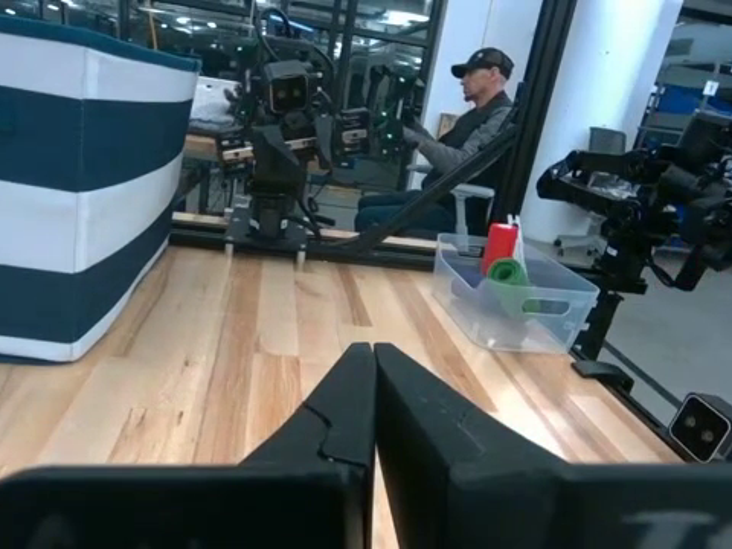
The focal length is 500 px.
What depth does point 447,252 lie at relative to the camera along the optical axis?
73.1 centimetres

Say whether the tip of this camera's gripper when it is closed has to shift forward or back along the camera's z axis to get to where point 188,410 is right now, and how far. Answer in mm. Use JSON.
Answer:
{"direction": "forward", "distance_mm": 264}

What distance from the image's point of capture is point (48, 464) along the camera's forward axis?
0.970ft

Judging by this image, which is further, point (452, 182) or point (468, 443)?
point (452, 182)

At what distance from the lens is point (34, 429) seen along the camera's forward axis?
32.3 cm

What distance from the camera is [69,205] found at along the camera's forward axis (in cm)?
34.1

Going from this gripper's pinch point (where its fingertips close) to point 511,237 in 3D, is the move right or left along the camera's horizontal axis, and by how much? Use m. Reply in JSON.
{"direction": "right", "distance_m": 0.192}

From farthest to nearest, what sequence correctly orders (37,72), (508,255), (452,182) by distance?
(452,182), (508,255), (37,72)

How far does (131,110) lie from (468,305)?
1.336 feet

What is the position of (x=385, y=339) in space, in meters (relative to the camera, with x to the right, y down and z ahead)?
(0.020, 0.072, 0.552)

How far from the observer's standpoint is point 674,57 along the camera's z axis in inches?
176.49

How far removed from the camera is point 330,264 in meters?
0.758

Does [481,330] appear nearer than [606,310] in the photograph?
Yes

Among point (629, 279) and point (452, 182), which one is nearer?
point (452, 182)

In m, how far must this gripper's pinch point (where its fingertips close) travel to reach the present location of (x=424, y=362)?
0.418

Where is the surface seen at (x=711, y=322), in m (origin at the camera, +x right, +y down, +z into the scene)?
(2.292, 0.322, 3.414)

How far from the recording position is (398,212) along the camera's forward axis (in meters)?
0.771

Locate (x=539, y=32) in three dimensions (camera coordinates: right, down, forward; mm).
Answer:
(236, -331, 693)

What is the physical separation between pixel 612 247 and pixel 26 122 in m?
0.860

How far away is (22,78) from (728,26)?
5.602 metres

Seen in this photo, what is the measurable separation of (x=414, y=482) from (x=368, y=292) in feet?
1.966

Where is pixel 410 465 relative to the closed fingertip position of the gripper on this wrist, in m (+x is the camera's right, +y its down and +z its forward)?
(0.004, 0.009, -0.035)

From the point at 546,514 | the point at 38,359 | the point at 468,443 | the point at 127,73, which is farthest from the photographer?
the point at 38,359

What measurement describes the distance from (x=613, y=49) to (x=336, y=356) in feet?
15.046

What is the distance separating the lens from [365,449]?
0.062m

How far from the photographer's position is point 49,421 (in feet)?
1.094

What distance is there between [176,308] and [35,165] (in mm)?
234
